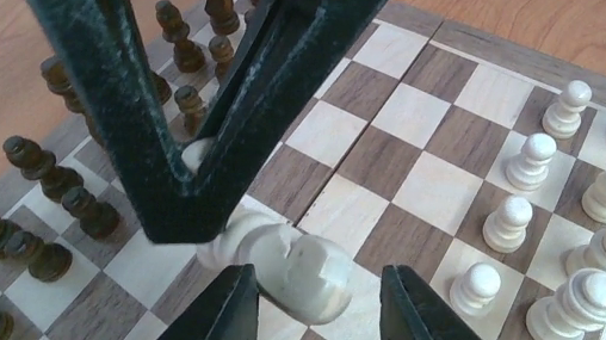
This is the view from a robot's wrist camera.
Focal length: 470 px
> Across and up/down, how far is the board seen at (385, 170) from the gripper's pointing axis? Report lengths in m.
It's 0.030 meters right and 0.034 meters down in the gripper's frame.
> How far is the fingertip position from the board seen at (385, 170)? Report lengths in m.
0.120 meters.
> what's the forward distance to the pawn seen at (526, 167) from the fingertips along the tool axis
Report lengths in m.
The pawn seen at (526, 167): 0.095 meters.
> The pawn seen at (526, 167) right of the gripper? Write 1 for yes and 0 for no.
1
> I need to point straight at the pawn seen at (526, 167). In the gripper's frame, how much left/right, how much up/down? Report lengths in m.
The sideways and vertical offset from the gripper's axis to the pawn seen at (526, 167) is 0.085 meters right and 0.024 meters down.
